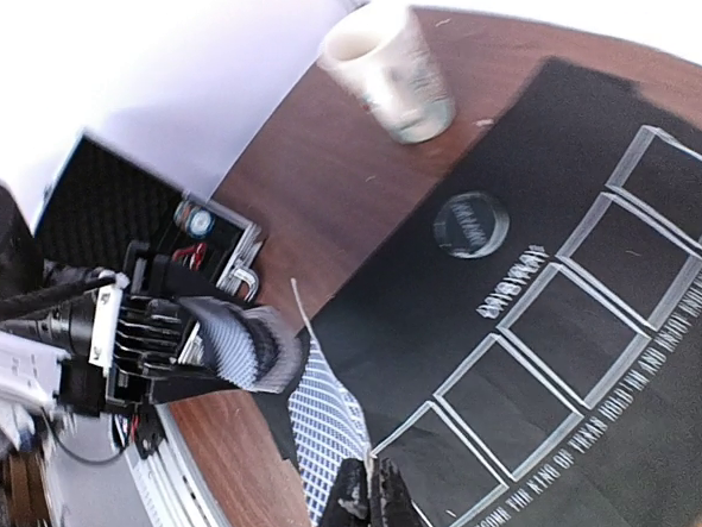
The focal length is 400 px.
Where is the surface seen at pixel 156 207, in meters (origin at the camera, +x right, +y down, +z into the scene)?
(-0.310, -0.088, 0.587)

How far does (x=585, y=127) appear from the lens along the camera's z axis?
312 mm

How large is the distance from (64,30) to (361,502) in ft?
2.135

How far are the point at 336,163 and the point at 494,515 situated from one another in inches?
16.30

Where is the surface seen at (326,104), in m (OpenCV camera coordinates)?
(-0.037, -0.230, 0.552)

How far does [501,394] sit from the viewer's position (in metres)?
0.288

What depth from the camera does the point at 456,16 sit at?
0.479m

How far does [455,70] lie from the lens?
442 mm

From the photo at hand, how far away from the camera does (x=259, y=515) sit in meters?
0.366

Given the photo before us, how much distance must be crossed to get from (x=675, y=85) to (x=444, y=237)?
0.289m

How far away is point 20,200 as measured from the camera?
0.474 meters

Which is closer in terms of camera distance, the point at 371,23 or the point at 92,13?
the point at 371,23

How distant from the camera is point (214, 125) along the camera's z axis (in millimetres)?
634

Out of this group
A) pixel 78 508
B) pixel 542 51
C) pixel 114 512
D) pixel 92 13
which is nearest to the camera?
pixel 542 51

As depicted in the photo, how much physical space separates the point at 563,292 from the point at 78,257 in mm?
621

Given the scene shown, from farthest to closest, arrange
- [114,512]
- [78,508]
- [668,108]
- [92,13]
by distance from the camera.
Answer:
[78,508] → [114,512] → [92,13] → [668,108]

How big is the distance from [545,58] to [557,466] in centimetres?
38.6

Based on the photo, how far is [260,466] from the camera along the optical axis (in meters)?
0.389

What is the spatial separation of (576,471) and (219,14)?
2.401ft

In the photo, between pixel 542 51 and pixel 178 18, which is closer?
pixel 542 51

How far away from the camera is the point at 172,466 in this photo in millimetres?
463

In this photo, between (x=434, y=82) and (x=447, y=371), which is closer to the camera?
(x=447, y=371)

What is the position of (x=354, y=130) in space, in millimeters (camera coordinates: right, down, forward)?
(4, -169, 496)
